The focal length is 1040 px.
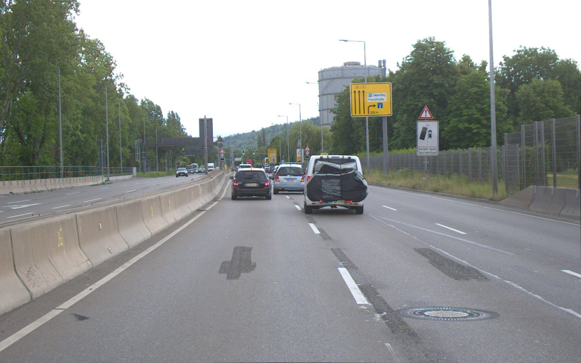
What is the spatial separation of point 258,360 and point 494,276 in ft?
23.9

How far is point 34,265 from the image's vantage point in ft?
39.6

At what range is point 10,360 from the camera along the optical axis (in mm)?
8125

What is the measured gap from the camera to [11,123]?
77.4 metres

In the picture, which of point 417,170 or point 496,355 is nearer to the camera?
point 496,355

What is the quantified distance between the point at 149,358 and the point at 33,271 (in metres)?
4.12

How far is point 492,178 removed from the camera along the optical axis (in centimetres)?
4755

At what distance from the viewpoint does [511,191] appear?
39.1 metres

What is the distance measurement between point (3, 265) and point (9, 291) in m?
0.30

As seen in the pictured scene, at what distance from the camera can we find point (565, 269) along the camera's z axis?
15.6m

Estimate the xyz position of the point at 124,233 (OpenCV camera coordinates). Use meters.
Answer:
(-2.89, 0.98, 18.28)

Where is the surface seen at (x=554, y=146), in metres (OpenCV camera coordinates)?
(8.59, -0.99, 33.54)

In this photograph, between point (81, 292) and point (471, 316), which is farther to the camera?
point (81, 292)

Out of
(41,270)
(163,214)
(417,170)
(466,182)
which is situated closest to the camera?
(41,270)

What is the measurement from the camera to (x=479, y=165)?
50.8 meters

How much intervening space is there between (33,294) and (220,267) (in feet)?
15.3

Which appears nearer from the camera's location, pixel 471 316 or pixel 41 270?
pixel 471 316

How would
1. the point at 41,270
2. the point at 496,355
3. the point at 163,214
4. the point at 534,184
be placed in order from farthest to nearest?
1. the point at 534,184
2. the point at 163,214
3. the point at 41,270
4. the point at 496,355

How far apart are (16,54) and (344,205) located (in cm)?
4551

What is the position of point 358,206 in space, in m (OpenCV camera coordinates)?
(2.10, 0.85, 31.19)

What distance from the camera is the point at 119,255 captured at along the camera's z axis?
1665 cm

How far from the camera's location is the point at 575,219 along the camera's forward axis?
96.3 ft

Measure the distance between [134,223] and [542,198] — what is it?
18.2m
